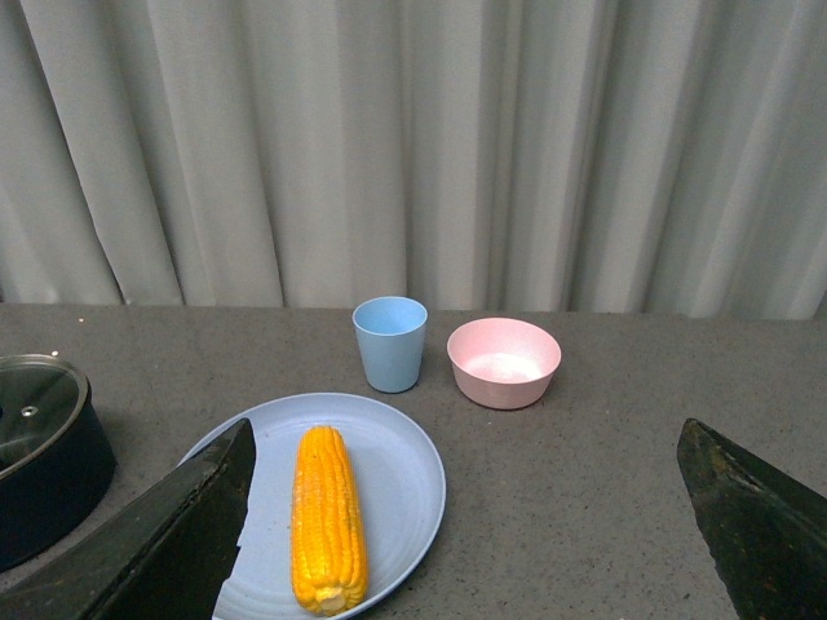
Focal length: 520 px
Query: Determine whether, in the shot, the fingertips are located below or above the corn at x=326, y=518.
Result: above
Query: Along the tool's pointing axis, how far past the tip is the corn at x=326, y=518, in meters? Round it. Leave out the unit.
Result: 0.16
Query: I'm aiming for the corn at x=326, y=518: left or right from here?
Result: left
